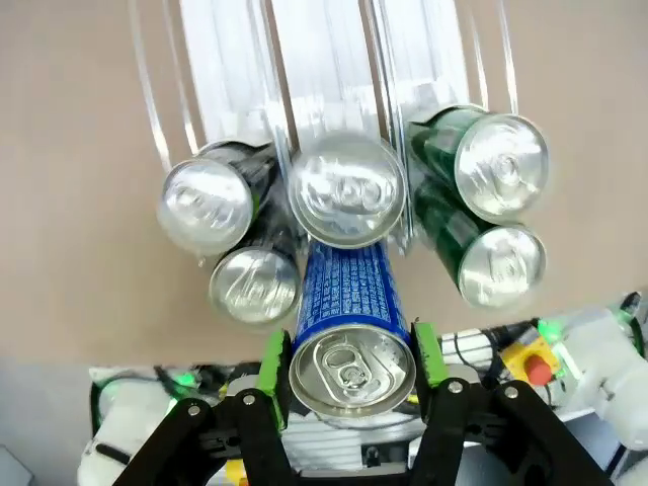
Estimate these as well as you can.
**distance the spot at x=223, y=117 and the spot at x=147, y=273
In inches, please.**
7.0

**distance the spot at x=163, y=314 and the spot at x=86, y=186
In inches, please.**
6.2

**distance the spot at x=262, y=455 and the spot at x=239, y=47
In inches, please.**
10.6

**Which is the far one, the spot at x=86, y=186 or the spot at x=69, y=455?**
spot at x=69, y=455

